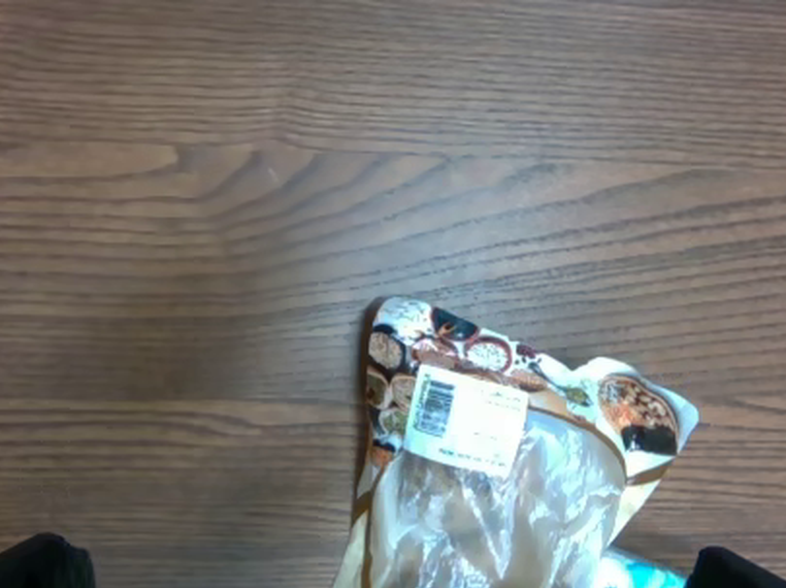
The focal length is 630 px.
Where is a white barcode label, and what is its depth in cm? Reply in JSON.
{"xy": [468, 410], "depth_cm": 27.1}
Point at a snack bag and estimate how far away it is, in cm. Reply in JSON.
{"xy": [524, 447], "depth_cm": 27.1}
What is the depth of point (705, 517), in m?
0.334
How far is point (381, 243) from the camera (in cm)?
31.1
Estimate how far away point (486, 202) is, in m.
0.315
